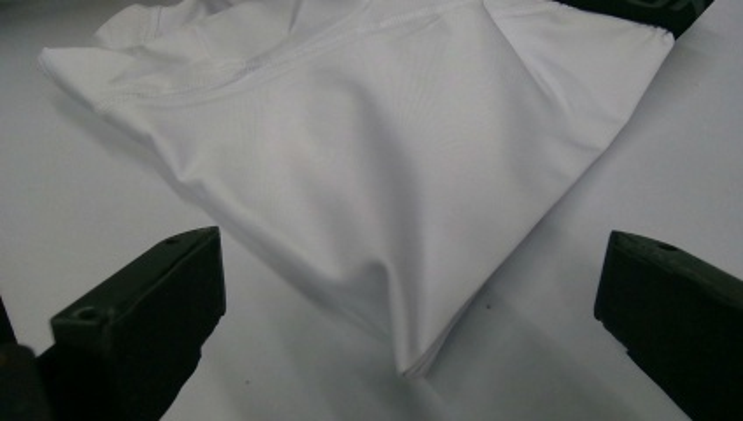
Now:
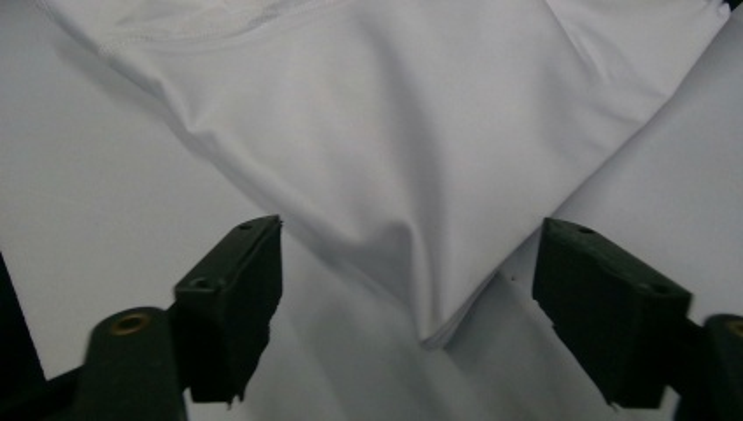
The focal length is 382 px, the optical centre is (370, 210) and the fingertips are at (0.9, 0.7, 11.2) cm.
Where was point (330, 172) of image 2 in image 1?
[311, 214]
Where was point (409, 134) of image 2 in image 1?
[384, 173]
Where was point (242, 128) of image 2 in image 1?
[229, 176]
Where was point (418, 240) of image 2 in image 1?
[394, 278]
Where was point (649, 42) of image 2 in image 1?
[603, 73]
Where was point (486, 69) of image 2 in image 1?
[455, 106]
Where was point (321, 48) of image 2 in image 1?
[301, 94]
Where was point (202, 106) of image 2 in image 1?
[191, 156]
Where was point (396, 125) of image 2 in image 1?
[373, 165]
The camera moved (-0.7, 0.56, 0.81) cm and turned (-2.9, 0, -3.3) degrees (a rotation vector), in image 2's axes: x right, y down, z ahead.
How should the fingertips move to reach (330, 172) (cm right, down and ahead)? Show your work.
Match in image 1: (311, 214)
Lens distortion: small
Corrected for the turn = (311, 214) rotated by (2.9, 0, 3.3) degrees = (311, 191)
Parallax in x = 311 - 330 = -19 px
Pixels from centre = 311 - 370 = -59 px
Depth = (focal length * move right - pixels from centre * move ahead) / parallax = (382 * (-0.7) - (-59) * 0.81) / (-19) = (-267.4 - (-47.79)) / (-19) = -219.61 / (-19) = 11.6 cm
Right of the camera = (x - centre x) * depth / focal length = (330 - 370) * 11.6 / 382 = -1.2 cm
Down from the camera = (y - centre y) * depth / focal length = (172 - 210) * 11.6 / 382 = -1.2 cm
From the fingertips = (right, down, depth) - fingertips = (-1.2, -1.2, 11.6) - (0.9, 0.7, 11.2) = (-2.1, -1.9, 0.4) cm
Between the fingers? maybe
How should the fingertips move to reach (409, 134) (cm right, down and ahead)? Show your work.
Match in image 1: (384, 173)
Lens distortion: small
Corrected for the turn = (384, 173) rotated by (2.9, 0, 3.3) degrees = (387, 154)
Parallax in x = 387 - 409 = -22 px
Pixels from centre = 387 - 370 = 17 px
Depth = (focal length * move right - pixels from centre * move ahead) / parallax = (382 * (-0.7) - 17 * 0.81) / (-22) = (-267.4 - 13.77) / (-22) = -281.17 / (-22) = 12.8 cm
Right of the camera = (x - centre x) * depth / focal length = (409 - 370) * 12.8 / 382 = 1.3 cm
Down from the camera = (y - centre y) * depth / focal length = (134 - 210) * 12.8 / 382 = -2.5 cm
From the fingertips = (right, down, depth) - fingertips = (1.3, -2.5, 12.8) - (0.9, 0.7, 11.2) = (0.4, -3.2, 1.6) cm
Between the fingers? no
